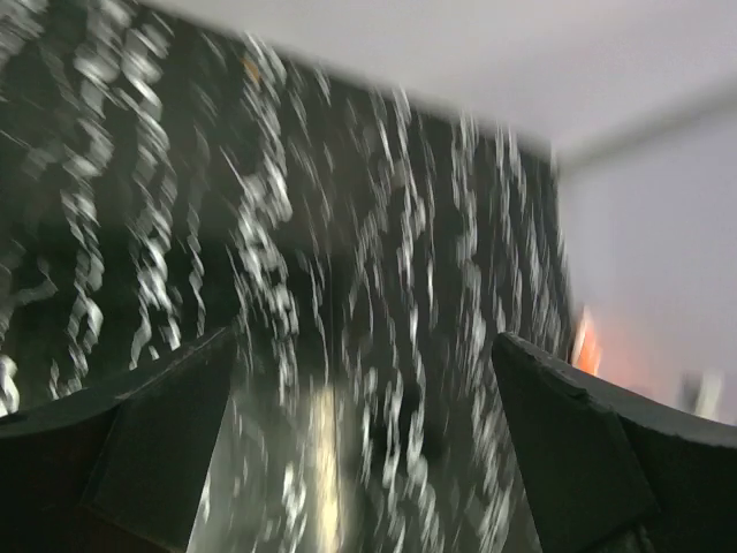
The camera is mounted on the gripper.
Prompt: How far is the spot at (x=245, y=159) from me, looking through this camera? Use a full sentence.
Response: From the look of it, the spot at (x=245, y=159) is 19.7 in from the camera.

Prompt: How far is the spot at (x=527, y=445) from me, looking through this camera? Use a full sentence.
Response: From the look of it, the spot at (x=527, y=445) is 4.7 in from the camera.

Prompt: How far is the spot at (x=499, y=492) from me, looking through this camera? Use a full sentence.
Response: From the look of it, the spot at (x=499, y=492) is 25.1 in from the camera.

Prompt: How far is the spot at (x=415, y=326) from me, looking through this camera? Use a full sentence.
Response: From the look of it, the spot at (x=415, y=326) is 23.5 in from the camera.

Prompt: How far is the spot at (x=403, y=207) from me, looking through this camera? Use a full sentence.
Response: From the look of it, the spot at (x=403, y=207) is 24.3 in from the camera.

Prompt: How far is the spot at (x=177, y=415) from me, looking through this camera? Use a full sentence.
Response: From the look of it, the spot at (x=177, y=415) is 4.1 in from the camera.

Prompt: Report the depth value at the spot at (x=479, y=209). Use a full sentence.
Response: The distance from the camera to the spot at (x=479, y=209) comes out to 27.8 in.

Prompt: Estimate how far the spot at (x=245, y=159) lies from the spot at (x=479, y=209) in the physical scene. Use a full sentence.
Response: The Euclidean distance from the spot at (x=479, y=209) to the spot at (x=245, y=159) measures 14.7 in.

